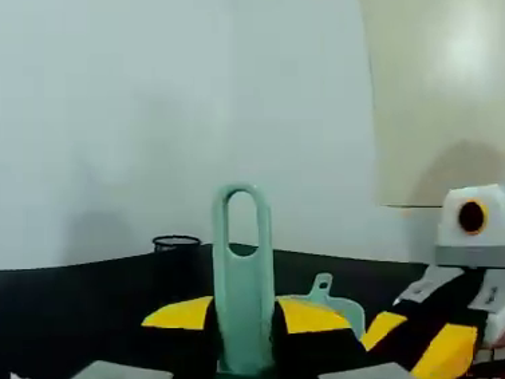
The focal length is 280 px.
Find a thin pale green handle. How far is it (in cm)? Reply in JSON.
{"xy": [244, 289], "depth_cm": 9.6}
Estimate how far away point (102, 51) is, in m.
0.600
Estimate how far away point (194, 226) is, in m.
0.881
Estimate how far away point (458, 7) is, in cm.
55.6
